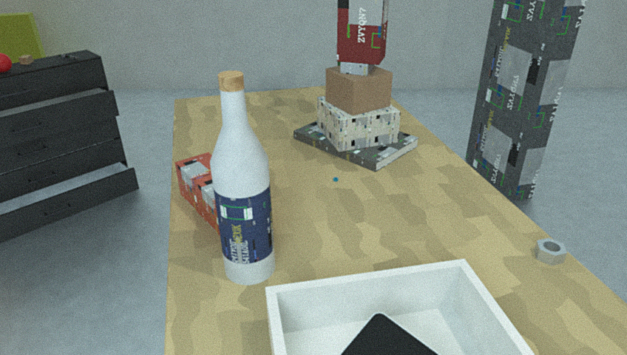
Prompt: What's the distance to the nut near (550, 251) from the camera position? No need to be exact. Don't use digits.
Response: sixty-nine centimetres

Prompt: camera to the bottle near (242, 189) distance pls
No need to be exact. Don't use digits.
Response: fifty-eight centimetres

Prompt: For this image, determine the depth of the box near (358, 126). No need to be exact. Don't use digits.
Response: ninety-six centimetres

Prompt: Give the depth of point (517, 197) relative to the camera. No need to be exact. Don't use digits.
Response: two hundred seven centimetres

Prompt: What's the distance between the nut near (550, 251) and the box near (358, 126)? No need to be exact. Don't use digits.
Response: forty-four centimetres

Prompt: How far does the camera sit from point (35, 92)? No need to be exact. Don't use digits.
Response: one hundred eighty-one centimetres

